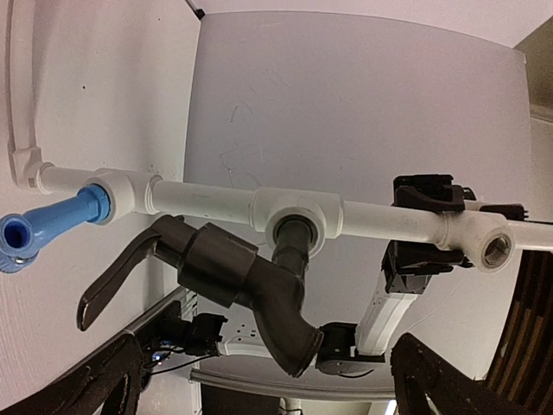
At what distance from the camera does the black faucet near (234, 277) appear? Give it in centimeters. A rough figure will do. Reply in plain English.
Answer: Looks like 11 cm.
farther from camera: the surface at (117, 236) than the tee socket near (302, 220)? Yes or no?
Answer: Yes
Calculate the distance from the surface at (419, 79) to the tee socket near (302, 220). Give it in centimeters. A rough figure will do. Reply in plain English.
Answer: Around 68 cm, point to point.
If I'm looking through this camera, how far away is the surface at (276, 205)? Give it in centimeters. A rough figure will do. Reply in plain English.
Answer: Depth: 19 cm.
